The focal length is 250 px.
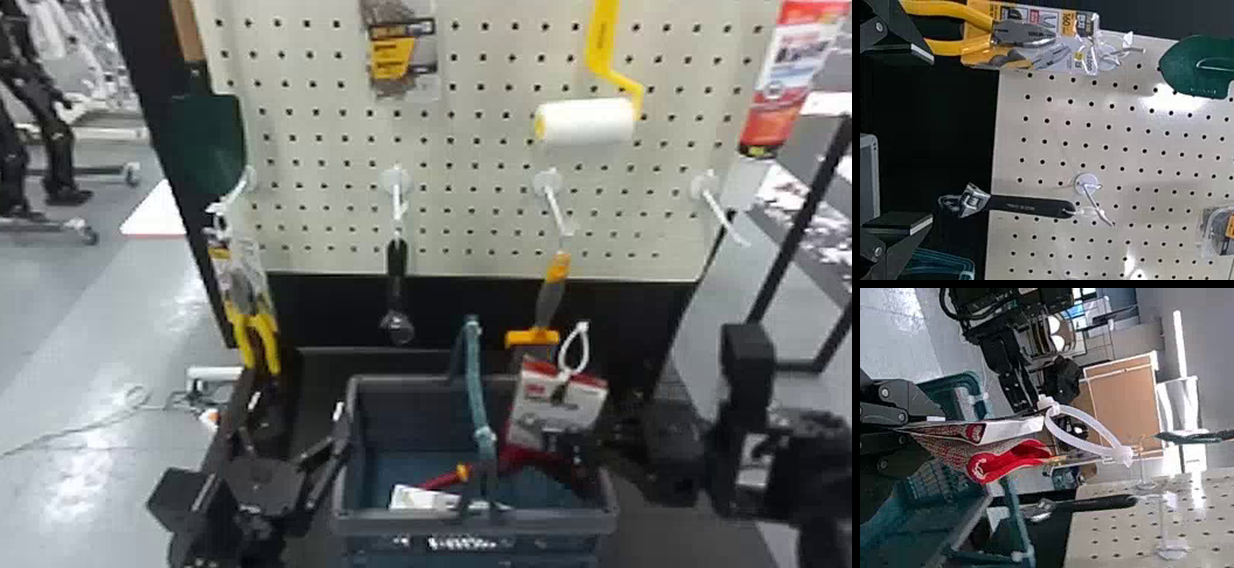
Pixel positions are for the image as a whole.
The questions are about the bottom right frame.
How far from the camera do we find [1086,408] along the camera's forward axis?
3.574m

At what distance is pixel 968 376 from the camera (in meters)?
0.200

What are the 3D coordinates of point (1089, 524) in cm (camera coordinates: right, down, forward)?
(6.8, 15.3, 40.3)

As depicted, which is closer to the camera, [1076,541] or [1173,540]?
[1173,540]

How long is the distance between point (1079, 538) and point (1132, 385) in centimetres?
336.2

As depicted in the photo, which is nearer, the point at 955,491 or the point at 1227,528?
the point at 1227,528

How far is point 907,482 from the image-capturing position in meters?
0.423

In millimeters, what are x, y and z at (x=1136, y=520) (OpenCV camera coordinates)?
(136, 141, 385)

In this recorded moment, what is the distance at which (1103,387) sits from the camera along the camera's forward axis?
3.494m

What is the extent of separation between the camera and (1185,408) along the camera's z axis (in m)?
3.973

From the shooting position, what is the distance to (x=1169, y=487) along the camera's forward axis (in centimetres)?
45.3

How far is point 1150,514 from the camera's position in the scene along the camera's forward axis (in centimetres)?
39.1

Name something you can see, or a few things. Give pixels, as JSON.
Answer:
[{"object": "gloves", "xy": [1011, 459]}]

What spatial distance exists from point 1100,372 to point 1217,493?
126.19 inches

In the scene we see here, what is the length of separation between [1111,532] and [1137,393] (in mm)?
3364

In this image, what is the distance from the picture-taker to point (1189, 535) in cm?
32.9

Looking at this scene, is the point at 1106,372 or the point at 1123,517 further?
the point at 1106,372

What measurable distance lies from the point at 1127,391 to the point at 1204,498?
3245mm
